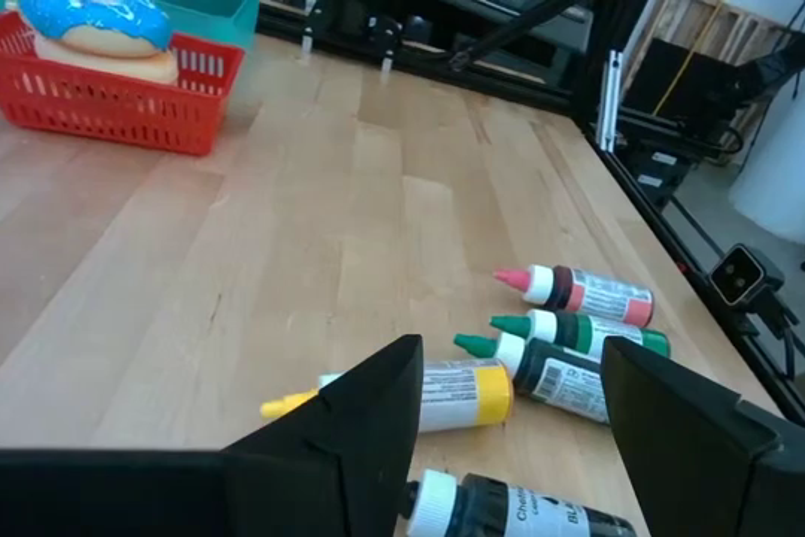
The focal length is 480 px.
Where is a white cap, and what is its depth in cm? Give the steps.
Location: (437, 506)
Edges: (417, 501), (453, 511)
Size in the image = √((453 - 417)² + (511 - 501)²) = 37 px
Real size ≈ 1.6 cm
Depth = focal length × real size / size in the image = 480 × 1.6 / 37 = 20.8 cm
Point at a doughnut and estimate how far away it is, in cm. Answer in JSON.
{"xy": [120, 29], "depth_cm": 31.6}
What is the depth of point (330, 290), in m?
0.31
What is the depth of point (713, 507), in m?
0.07
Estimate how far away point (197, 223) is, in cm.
32.4
